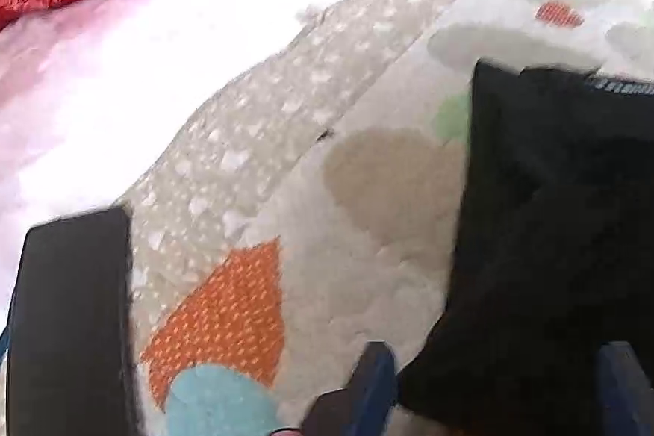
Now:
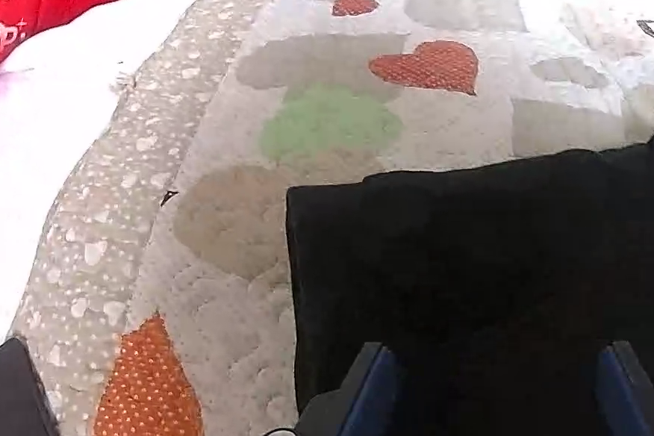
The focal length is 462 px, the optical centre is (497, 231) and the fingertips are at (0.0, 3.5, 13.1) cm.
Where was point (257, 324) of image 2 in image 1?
[373, 289]
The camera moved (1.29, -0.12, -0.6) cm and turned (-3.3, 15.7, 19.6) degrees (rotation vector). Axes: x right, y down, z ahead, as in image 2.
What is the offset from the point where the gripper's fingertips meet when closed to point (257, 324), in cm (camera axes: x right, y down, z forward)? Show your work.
Same point in image 1: (373, 289)
Lens distortion: too large to triangulate
Depth ≈ 19.4 cm
Right of the camera ≈ -11.3 cm
Down from the camera ≈ 4.4 cm
From the fingertips = (right, down, depth) - fingertips = (-11.3, 4.4, 19.4) - (0.0, 3.5, 13.1) = (-11.3, 0.9, 6.3) cm
Would the fingertips close on that exact spot? no
